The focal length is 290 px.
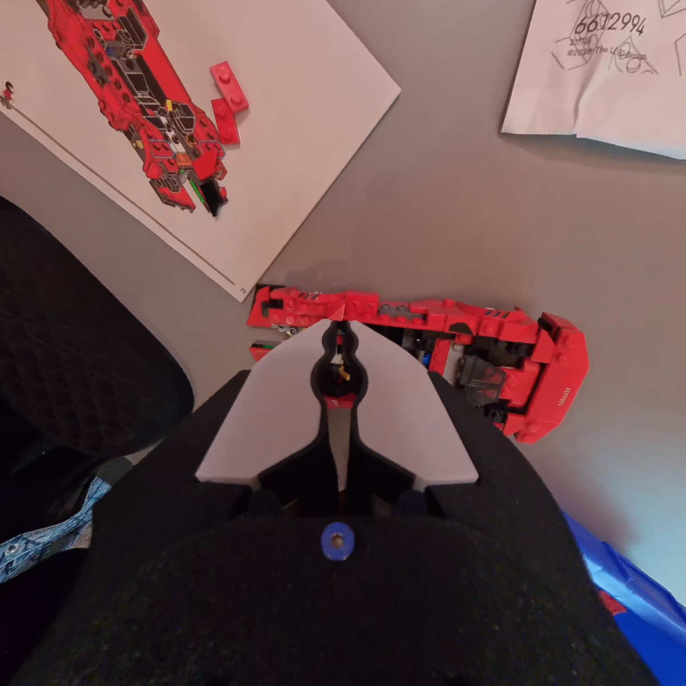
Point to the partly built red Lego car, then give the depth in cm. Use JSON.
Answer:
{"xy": [493, 334], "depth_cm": 13.2}

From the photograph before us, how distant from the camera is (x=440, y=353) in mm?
145

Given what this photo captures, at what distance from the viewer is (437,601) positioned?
4.3 cm

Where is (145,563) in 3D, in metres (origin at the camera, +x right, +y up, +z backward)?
(-0.034, -0.038, -0.050)

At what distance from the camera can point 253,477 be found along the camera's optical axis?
0.208 ft

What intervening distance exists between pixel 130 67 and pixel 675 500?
412 mm

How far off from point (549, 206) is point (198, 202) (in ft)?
0.557

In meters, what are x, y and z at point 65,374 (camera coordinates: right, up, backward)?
(-0.179, -0.021, -0.185)

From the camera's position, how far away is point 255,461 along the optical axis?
67mm

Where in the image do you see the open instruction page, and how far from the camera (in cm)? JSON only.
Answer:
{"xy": [297, 111], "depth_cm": 12.6}

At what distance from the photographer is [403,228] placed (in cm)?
14.4

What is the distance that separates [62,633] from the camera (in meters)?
0.043

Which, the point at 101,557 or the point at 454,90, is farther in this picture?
the point at 454,90

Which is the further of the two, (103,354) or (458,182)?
(103,354)

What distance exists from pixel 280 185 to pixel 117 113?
7.9cm

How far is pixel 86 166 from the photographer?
14.4 centimetres

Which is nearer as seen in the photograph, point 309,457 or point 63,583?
point 309,457

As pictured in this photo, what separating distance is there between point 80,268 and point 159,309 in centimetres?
4.7

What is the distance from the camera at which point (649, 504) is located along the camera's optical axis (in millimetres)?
210
